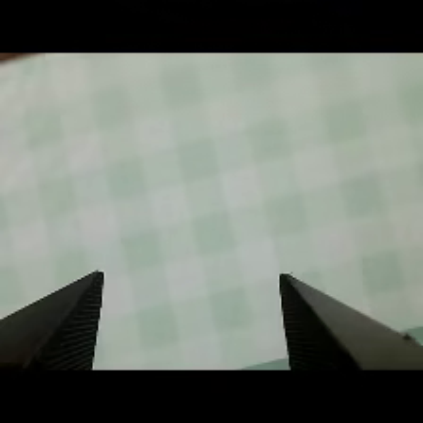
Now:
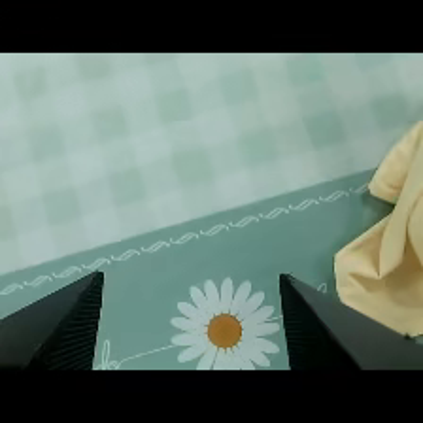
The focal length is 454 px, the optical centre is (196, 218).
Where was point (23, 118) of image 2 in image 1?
[52, 240]
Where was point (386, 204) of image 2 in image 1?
out of view
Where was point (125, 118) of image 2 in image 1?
[161, 246]
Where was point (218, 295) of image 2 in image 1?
out of view
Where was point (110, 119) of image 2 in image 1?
[144, 247]
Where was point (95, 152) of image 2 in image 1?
[126, 282]
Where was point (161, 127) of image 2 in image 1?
[199, 259]
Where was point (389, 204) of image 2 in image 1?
out of view
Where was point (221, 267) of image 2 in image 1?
out of view
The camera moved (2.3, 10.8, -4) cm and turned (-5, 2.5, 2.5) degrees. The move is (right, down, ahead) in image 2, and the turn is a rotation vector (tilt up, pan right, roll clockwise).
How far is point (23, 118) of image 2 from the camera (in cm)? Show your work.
Same point in image 1: (52, 240)
Lens distortion: small
Without the rotation = (52, 240) rotated by (5, -2.5, -2.5) degrees = (30, 207)
Shift in y = 207 − 118 = 89 px
Pixels from centre = 207 − 218 = -11 px
Depth = (focal length × move down − pixels from centre × move ahead) ÷ shift = (454 × 10.8 − (-11) × (-4)) ÷ 89 = (4903.2 − 44) ÷ 89 = 4859.2 ÷ 89 = 54.6 cm
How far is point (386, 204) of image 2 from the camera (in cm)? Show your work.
Same point in image 1: out of view, so can't triangulate
Depth ≈ 50.7 cm
